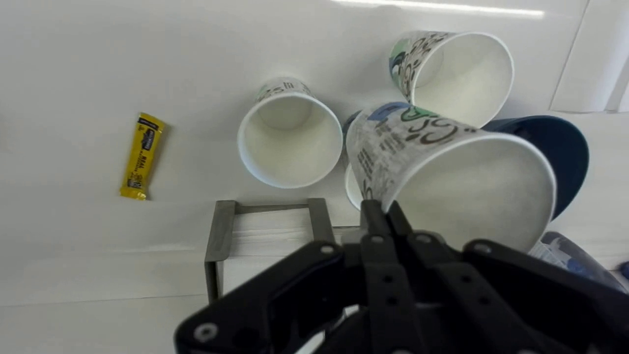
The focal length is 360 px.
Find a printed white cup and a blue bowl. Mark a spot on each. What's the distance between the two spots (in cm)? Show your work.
Printed white cup: pixel (450, 68), depth ≈ 37.6 cm
Blue bowl: pixel (547, 131), depth ≈ 41.6 cm
Offset across the image ≈ 13.9 cm
Depth offset = 41.6 - 37.6 = 4.0 cm
Distance = sqrt(offset across the image^2 + depth offset^2) = sqrt(13.9^2 + 4.0^2) = 14.5 cm
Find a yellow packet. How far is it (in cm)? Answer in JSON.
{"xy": [149, 127], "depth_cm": 38.7}
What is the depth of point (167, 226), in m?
0.462
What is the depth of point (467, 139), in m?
0.151
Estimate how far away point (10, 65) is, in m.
0.344
